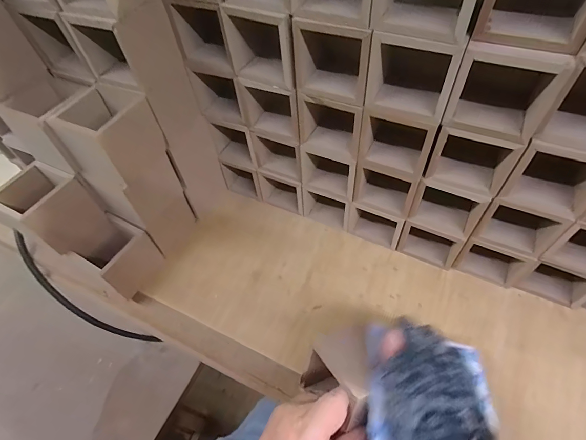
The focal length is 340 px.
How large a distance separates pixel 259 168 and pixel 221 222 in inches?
3.66

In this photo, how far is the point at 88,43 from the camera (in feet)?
1.01

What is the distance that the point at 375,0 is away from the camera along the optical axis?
0.22m

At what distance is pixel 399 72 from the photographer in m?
0.30

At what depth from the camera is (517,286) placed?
36.6 centimetres

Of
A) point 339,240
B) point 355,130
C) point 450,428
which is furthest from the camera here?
point 339,240

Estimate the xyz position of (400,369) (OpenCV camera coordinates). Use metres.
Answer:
(0.075, 0.104, 0.236)

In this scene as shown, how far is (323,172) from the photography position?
39.7 cm

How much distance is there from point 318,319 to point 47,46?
0.39 meters

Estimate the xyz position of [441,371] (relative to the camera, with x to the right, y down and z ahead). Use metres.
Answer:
(0.109, 0.111, 0.248)

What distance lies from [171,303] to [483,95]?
15.08 inches

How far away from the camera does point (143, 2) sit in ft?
0.93

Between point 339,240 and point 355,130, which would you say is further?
point 339,240

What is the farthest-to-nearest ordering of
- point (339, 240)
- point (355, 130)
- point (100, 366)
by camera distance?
1. point (100, 366)
2. point (339, 240)
3. point (355, 130)

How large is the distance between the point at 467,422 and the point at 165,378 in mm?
516

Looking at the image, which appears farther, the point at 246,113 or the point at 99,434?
the point at 99,434

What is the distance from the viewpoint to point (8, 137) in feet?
1.21

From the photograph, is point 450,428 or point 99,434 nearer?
point 450,428

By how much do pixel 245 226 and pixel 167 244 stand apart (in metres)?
0.10

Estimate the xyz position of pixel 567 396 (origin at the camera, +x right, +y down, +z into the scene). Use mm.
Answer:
(246, 158, 302)

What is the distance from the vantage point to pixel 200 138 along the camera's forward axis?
0.40 m

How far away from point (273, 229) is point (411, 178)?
19.3 cm

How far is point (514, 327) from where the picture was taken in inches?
13.38
